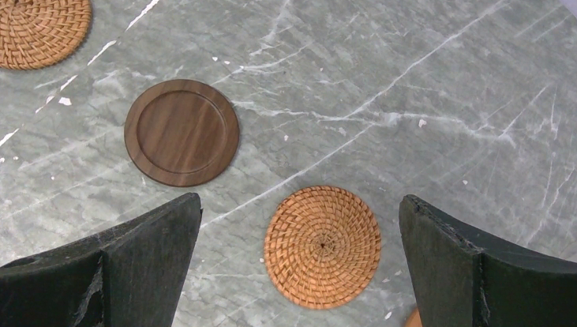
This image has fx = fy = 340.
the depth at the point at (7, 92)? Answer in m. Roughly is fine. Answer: roughly 0.27 m
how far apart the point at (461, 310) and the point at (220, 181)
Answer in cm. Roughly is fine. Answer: roughly 23 cm
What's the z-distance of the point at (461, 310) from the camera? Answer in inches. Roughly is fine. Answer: roughly 3 in
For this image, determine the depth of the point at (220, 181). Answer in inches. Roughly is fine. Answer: roughly 12 in
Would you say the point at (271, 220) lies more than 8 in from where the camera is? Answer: yes
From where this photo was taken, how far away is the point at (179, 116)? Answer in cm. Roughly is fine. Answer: roughly 29 cm
